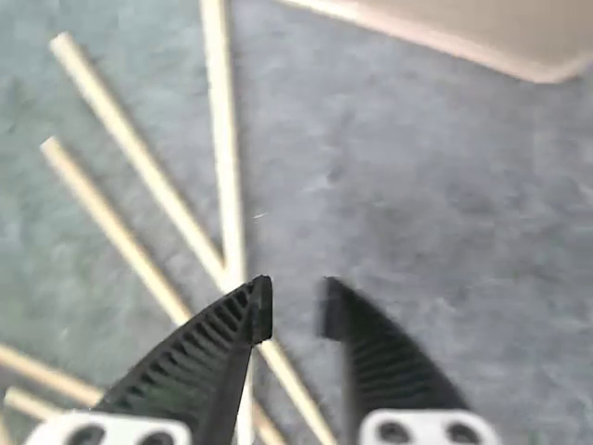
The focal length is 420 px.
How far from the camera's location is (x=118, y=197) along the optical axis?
6.66 inches

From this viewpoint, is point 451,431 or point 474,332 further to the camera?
point 474,332

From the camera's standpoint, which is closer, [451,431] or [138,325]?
[451,431]

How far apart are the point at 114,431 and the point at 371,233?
11.3 centimetres

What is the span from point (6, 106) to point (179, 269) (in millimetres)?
98

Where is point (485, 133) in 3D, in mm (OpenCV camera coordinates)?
(68, -34, 157)

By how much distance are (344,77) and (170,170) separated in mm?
77

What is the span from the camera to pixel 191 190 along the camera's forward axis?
16.7cm

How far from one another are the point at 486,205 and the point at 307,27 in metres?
0.096

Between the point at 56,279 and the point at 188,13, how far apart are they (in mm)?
120

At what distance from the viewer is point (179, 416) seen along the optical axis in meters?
0.078

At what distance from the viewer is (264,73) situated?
163 mm

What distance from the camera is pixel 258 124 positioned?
6.45 inches

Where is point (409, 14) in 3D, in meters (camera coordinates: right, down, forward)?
(0.036, -0.073, 0.147)

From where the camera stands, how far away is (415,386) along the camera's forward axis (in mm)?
86

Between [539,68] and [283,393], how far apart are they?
0.155 meters

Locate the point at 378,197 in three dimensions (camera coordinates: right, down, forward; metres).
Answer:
(0.028, -0.010, 0.161)

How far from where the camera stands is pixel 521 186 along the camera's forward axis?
0.157 meters

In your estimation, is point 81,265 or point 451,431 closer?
point 451,431

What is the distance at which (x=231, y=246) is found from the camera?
16.5cm

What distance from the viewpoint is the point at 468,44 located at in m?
0.151
